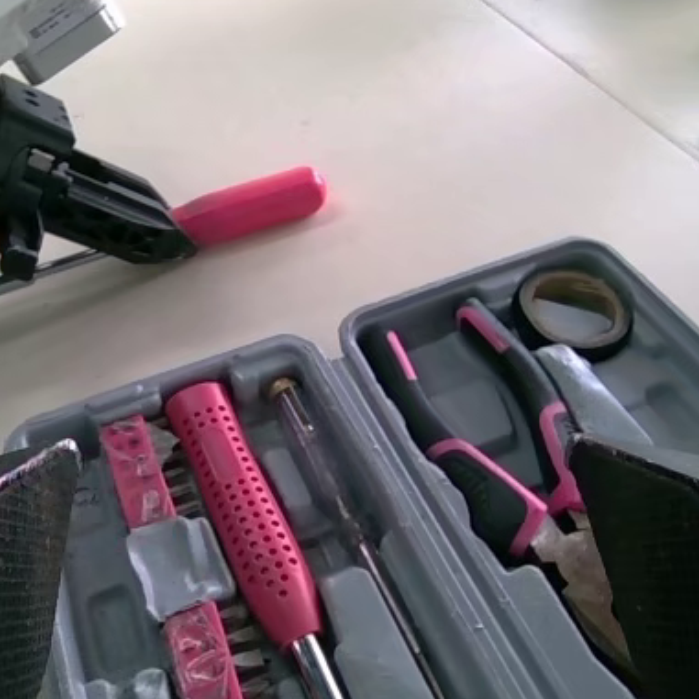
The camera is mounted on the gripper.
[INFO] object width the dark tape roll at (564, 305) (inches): 1.7
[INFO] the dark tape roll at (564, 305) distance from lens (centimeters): 28.1
